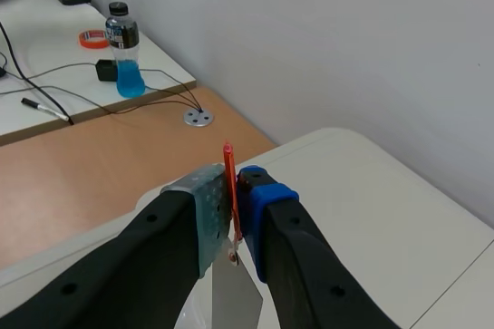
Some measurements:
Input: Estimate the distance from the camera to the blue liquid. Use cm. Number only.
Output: 89.7
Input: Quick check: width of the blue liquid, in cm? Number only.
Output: 5.9
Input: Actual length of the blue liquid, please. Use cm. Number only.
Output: 9.2
